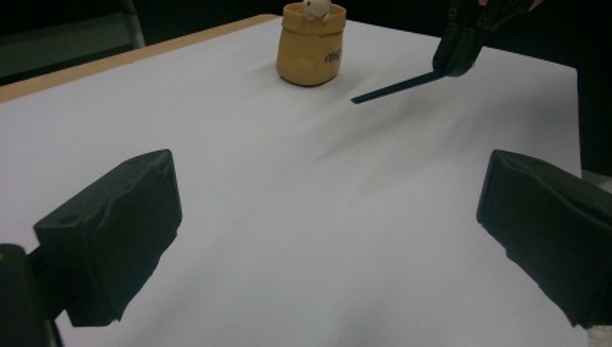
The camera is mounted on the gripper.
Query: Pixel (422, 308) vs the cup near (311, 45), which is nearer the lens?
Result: pixel (422, 308)
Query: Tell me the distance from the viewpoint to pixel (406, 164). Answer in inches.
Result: 10.4
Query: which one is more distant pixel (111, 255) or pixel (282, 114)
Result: pixel (282, 114)
